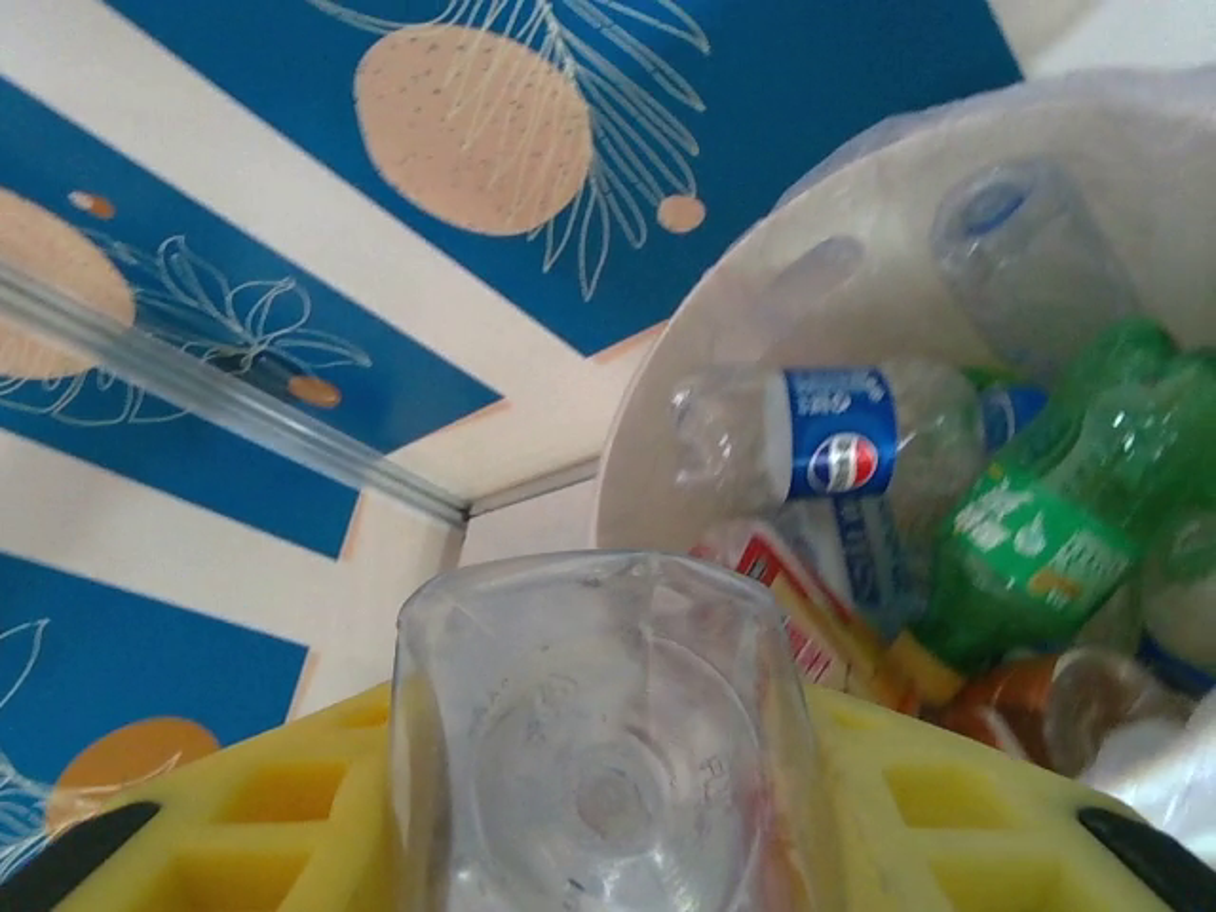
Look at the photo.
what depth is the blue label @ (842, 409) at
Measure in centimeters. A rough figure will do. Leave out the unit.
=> 29
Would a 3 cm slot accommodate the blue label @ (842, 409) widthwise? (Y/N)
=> N
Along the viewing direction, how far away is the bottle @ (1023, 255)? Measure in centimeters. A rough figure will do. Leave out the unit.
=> 28
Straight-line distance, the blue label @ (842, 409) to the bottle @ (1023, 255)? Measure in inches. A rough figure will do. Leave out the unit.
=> 3
